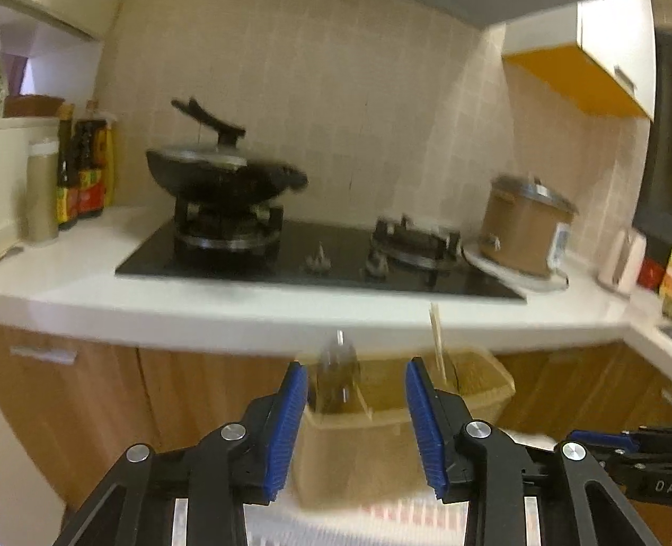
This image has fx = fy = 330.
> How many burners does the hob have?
Two burners.
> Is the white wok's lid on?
The wok is black; its lid is on.
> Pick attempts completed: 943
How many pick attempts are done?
943 pick attempts have been completed.
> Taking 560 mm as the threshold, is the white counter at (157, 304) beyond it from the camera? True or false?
False.
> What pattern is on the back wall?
The wall has a grid of small square tiles.
